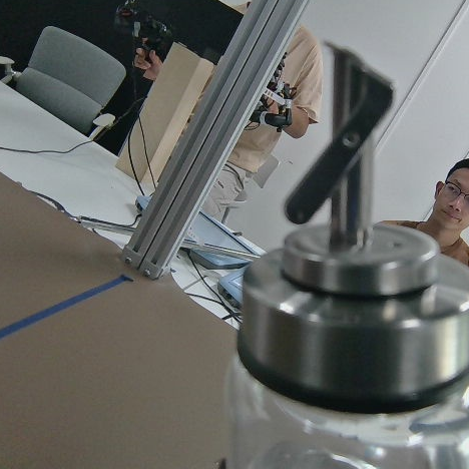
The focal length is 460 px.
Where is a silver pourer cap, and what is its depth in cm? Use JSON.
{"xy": [368, 329], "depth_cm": 21.0}
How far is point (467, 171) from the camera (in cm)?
151.1
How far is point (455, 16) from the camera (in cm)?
230.4
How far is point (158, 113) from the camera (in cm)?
129.9
